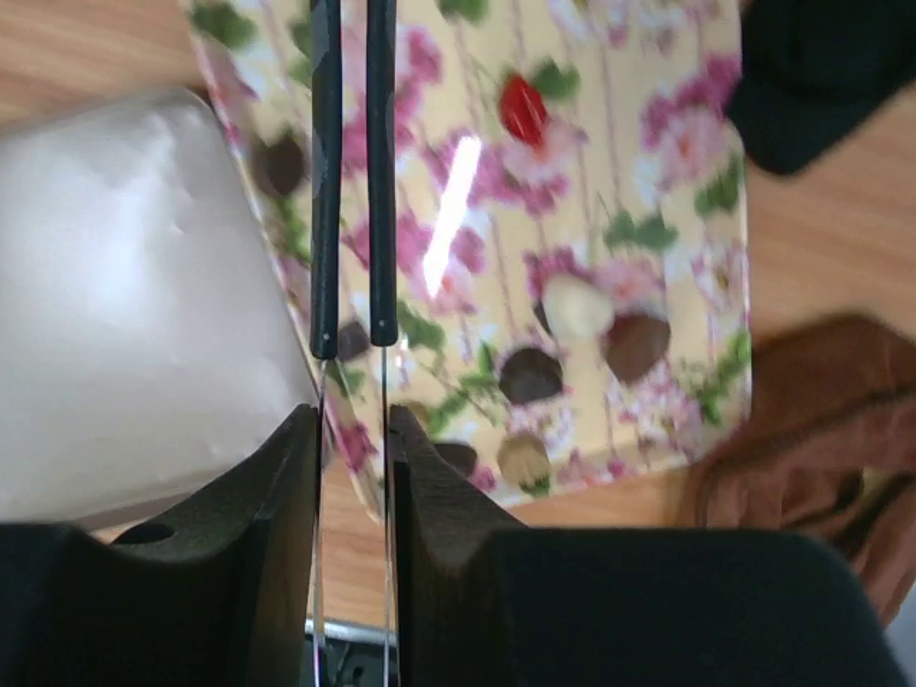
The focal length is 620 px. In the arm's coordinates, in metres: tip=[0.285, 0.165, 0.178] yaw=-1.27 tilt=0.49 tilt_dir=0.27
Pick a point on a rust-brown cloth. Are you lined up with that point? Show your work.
Rust-brown cloth: pixel (837, 430)
Spot straight below the gripper: (361, 260)
Offset right in the picture ≈ 0.235 m
Offset up in the picture ≈ -0.079 m
Picture right, in the arm's axes = (cos(yaw), sin(yaw)) = (cos(-1.27), sin(-1.27)) = (0.296, -0.955)
Picture up, in the arm's axes = (-sin(yaw), cos(yaw)) = (0.955, 0.296)
Move = offset right × picture right + offset up × picture up = 0.235 × (0.296, -0.955) + (-0.079) × (0.955, 0.296) = (-0.006, -0.248) m
New position = tip + move = (0.285, 0.165) + (-0.006, -0.248) = (0.279, -0.083) m
Length of the move = √((-0.006)² + (-0.248)²) = 0.248 m
Lined up (within 0.02 m)? 0.248 ≥ 0.02, so no
